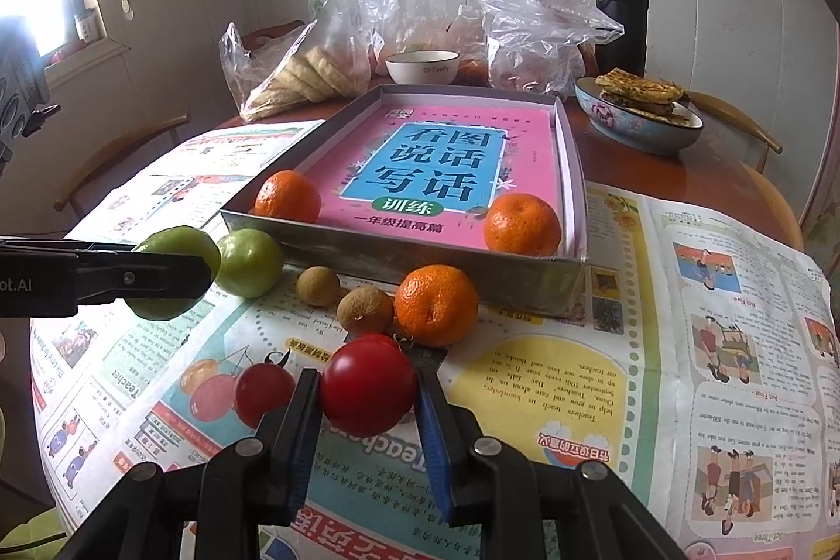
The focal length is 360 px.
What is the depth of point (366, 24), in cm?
47.9
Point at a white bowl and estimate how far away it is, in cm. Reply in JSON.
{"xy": [414, 68], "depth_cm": 44.0}
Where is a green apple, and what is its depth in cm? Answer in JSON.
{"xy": [252, 258], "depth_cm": 19.4}
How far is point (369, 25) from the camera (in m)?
0.48
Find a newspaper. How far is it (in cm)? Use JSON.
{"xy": [648, 384], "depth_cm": 13.5}
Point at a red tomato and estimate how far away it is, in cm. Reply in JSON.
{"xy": [369, 379], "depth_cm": 10.5}
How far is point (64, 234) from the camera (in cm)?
73.6
